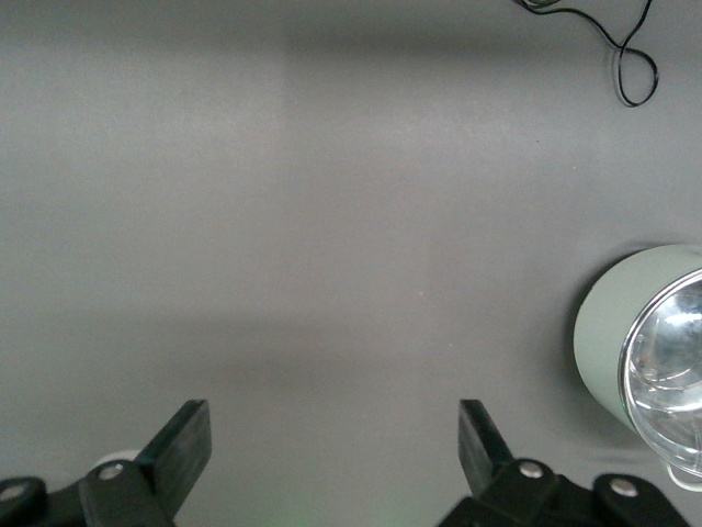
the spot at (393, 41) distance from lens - 0.55 m
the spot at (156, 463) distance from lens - 0.11 m
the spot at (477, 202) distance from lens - 0.57 m
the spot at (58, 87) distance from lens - 0.58 m
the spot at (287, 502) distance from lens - 0.66 m
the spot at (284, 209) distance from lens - 0.59 m
